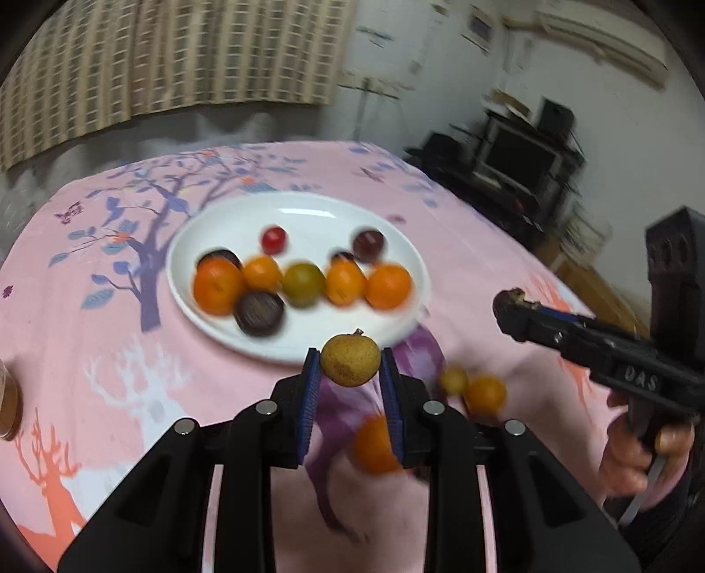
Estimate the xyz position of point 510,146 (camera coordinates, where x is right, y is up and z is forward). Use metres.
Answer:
(0.893, 0.797, 1.153)

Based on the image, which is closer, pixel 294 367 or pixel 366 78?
pixel 294 367

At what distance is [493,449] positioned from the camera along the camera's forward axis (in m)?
0.06

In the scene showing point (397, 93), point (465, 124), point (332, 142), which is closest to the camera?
point (332, 142)

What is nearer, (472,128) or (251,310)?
(251,310)

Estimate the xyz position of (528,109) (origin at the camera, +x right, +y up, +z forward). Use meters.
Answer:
(0.979, 0.988, 0.981)

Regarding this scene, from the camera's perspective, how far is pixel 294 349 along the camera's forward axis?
201mm

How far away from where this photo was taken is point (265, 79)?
72.5 centimetres

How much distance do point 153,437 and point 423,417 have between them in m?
0.17

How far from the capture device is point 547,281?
36.0 centimetres

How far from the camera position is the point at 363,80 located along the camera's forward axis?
3.104 feet

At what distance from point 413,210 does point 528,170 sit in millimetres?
1188

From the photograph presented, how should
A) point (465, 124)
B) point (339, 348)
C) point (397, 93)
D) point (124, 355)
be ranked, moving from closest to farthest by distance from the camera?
point (339, 348)
point (124, 355)
point (397, 93)
point (465, 124)

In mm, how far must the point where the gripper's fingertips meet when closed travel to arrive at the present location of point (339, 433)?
72

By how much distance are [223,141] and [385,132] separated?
2.509 feet

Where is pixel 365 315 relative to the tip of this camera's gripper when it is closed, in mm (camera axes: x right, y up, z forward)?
(15, 12, 113)

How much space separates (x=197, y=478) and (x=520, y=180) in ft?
5.28

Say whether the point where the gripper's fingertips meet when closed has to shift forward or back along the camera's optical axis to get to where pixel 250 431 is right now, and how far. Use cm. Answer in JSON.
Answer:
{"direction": "back", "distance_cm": 6.2}

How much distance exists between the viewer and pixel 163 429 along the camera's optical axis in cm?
13.3

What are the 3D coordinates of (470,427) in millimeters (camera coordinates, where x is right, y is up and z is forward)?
(37, -41, 68)

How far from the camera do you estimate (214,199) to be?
1.168 ft

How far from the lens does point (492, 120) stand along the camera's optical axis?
1183mm

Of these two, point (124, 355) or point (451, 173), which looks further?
point (451, 173)

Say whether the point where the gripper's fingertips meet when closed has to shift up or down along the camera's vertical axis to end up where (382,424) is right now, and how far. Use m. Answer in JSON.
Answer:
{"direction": "down", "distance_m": 0.044}

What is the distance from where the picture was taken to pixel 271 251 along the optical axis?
0.27 meters

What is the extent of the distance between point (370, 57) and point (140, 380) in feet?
4.41

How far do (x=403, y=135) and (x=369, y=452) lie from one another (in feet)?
4.70
